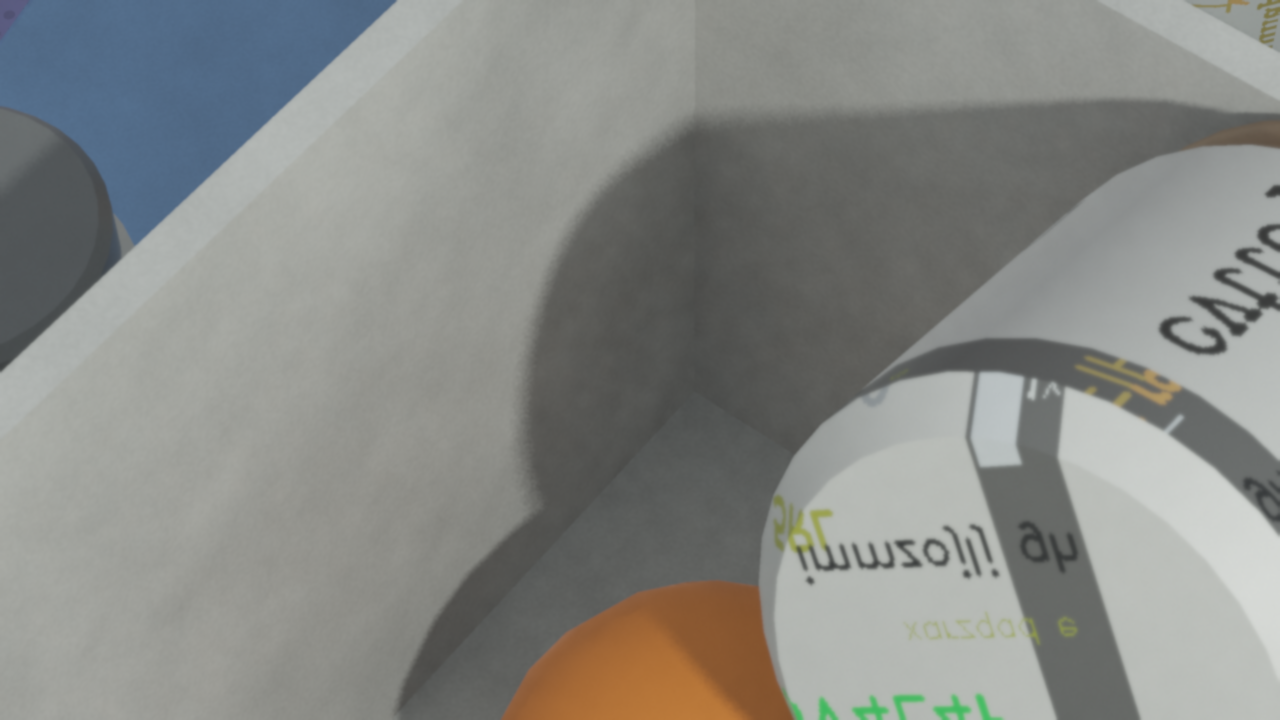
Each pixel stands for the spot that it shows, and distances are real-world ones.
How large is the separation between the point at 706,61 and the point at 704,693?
114 mm

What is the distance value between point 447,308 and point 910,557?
0.143 m

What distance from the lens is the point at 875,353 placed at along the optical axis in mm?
614

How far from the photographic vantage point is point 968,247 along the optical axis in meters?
0.571

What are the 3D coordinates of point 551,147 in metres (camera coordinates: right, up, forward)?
(-0.014, 0.034, 0.557)

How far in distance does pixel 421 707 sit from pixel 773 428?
8.7 cm

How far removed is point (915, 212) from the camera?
1.883 feet

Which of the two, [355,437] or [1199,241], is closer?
[1199,241]

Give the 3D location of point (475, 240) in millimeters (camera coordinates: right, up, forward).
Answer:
(-26, 19, 551)

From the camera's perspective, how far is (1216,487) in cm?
40.9

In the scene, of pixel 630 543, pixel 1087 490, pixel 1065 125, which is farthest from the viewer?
pixel 630 543

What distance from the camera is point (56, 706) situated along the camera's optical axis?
20.30 inches

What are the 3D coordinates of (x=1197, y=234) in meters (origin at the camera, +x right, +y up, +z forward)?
(0.073, 0.016, 0.450)

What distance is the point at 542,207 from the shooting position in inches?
22.28

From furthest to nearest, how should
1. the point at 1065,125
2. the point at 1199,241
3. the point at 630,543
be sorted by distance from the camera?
the point at 630,543 > the point at 1065,125 > the point at 1199,241

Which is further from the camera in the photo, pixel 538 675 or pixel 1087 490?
pixel 538 675

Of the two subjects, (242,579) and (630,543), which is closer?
(242,579)

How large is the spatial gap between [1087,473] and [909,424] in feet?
0.083

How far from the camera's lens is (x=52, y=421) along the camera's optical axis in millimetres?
471

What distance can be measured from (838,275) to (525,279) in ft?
0.200

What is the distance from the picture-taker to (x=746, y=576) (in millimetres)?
643

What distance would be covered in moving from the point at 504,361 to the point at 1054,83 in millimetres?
114

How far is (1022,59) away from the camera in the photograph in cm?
52.6
